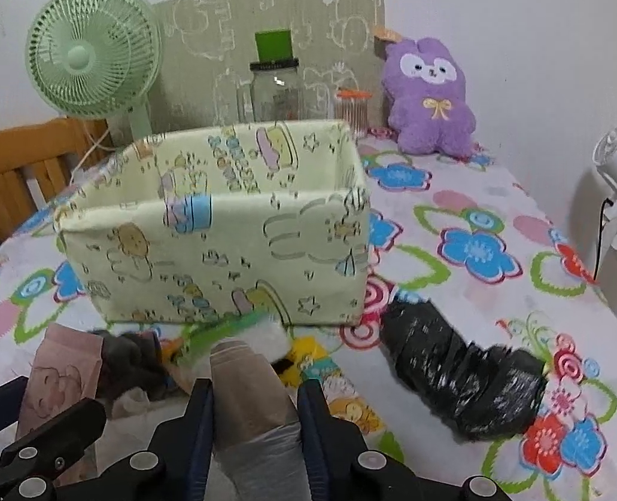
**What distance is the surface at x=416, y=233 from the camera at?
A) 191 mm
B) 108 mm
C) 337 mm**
C

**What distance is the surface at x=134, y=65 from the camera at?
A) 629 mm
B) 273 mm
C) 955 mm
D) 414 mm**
D

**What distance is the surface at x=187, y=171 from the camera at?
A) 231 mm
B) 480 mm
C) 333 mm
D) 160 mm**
C

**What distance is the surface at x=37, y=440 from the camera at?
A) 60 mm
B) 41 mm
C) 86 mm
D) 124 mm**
C

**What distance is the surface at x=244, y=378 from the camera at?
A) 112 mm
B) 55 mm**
A

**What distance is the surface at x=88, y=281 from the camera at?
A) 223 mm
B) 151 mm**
A

